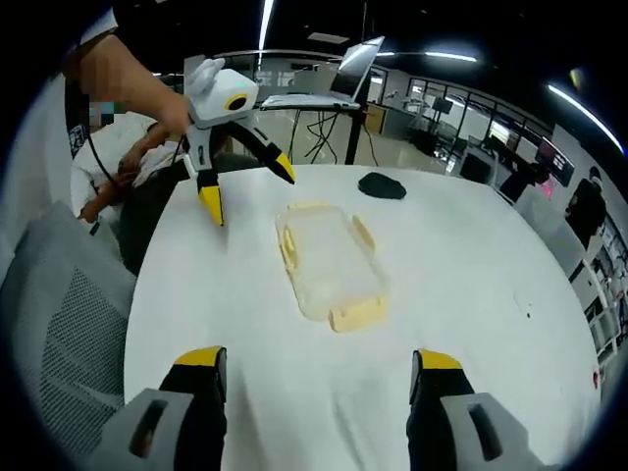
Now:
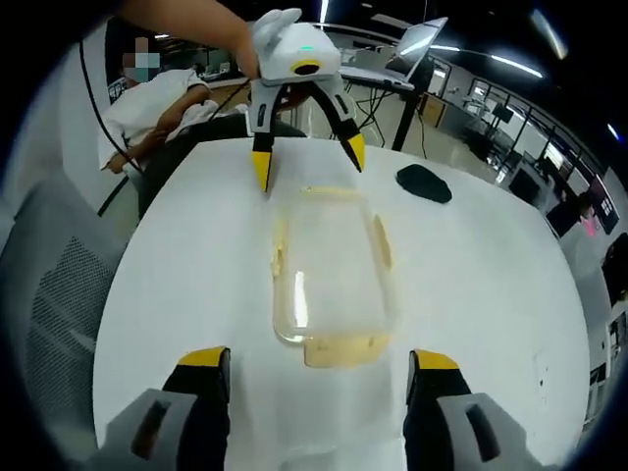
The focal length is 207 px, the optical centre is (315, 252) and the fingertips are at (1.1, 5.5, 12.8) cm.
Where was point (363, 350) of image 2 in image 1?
[374, 309]
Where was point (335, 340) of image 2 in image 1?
[351, 306]
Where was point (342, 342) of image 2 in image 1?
[357, 307]
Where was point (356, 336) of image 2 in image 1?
[365, 300]
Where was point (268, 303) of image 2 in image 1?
[290, 293]
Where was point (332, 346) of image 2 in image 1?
[350, 312]
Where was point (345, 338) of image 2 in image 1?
[358, 303]
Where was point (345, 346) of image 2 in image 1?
[360, 309]
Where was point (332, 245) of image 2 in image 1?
[326, 244]
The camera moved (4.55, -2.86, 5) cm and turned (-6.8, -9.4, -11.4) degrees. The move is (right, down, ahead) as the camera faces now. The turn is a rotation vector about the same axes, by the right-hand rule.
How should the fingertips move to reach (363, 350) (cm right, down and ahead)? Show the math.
Same point in image 1: (374, 309)
Lens distortion: too large to triangulate
Estimated depth ~ 14.8 cm
Right of the camera ~ 3.8 cm
Down from the camera ~ 7.8 cm
Offset = (right, down, depth) - fingertips = (3.8, 7.8, 14.8) - (1.1, 5.5, 12.8) = (2.7, 2.3, 2.0) cm
Would the fingertips close on that exact spot? no
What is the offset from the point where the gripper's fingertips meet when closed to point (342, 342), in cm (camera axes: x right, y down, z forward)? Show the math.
Same point in image 1: (357, 307)
Lens distortion: too large to triangulate
Estimated depth ~ 14.6 cm
Right of the camera ~ 2.1 cm
Down from the camera ~ 6.9 cm
Offset = (right, down, depth) - fingertips = (2.1, 6.9, 14.6) - (1.1, 5.5, 12.8) = (1.0, 1.4, 1.8) cm
Would the fingertips close on that exact spot? no
